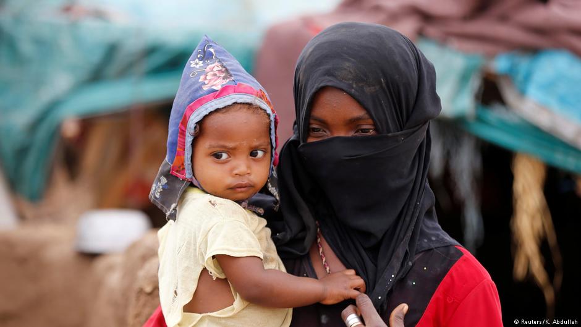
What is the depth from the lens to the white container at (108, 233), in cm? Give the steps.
Edge pixels: (76, 227), (151, 227)
Actual span across the line of sight ≈ 17.5 cm
Span in the image = 151 - 76 = 75 px
Focal length ≈ 2450 px
Depth = focal length * actual span / span in the image = 2450 * 17.5 / 75 = 571.7 cm
